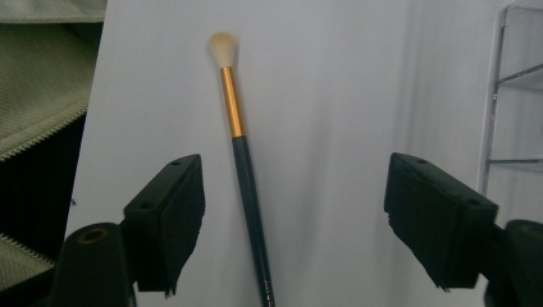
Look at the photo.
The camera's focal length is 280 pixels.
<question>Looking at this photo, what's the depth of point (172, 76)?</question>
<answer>14.3 centimetres or so.</answer>
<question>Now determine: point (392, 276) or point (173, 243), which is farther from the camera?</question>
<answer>The farther one is point (392, 276).</answer>
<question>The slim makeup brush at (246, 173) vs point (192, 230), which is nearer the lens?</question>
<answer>Point (192, 230).</answer>
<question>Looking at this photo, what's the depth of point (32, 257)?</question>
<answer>That's 15.9 centimetres.</answer>
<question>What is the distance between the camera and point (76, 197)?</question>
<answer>That's 14.2 centimetres.</answer>
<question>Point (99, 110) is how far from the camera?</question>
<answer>It's roughly 14.3 centimetres from the lens.</answer>
